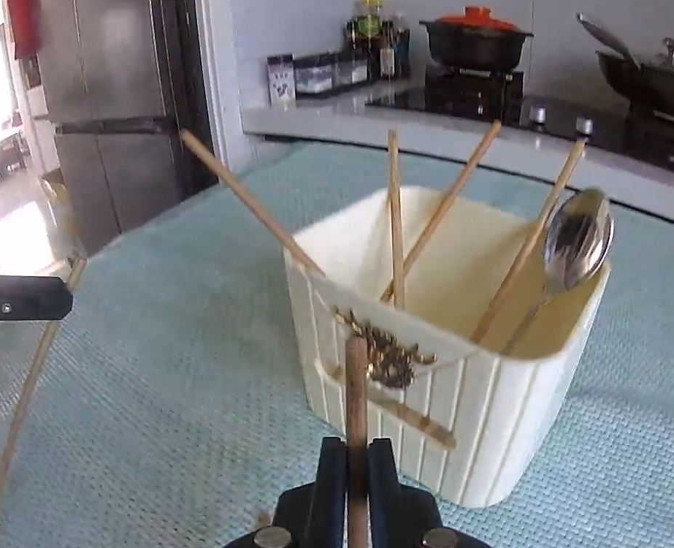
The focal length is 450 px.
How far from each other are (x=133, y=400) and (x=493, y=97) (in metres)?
0.849

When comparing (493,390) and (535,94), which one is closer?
(493,390)

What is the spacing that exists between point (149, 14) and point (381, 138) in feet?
2.028

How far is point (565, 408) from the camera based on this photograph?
297 mm

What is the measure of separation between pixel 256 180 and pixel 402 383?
0.554 m

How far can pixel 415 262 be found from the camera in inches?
12.29

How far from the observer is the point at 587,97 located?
990mm

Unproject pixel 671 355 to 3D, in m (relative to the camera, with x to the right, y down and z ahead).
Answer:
(0.315, 0.066, 0.332)

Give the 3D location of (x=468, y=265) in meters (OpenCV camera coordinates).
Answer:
(0.090, -0.007, 0.299)

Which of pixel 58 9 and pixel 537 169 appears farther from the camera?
pixel 58 9

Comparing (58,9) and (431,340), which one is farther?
(58,9)

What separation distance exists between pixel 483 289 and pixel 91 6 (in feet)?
4.123

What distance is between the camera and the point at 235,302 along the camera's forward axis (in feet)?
1.439

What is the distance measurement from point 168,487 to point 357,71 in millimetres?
1034

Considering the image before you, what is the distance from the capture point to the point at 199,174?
3.272 feet

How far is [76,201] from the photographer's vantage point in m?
1.524

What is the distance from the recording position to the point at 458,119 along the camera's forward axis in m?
0.754

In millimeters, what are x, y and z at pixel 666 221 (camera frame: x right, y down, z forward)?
(491, -97, 541)

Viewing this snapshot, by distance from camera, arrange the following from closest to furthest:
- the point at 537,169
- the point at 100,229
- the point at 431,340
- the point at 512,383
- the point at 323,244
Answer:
the point at 512,383
the point at 431,340
the point at 323,244
the point at 537,169
the point at 100,229

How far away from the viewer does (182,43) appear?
0.812 meters

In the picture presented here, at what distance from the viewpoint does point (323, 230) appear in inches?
10.78

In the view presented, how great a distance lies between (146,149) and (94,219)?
581 mm

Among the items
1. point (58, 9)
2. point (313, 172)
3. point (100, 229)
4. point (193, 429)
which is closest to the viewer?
point (193, 429)
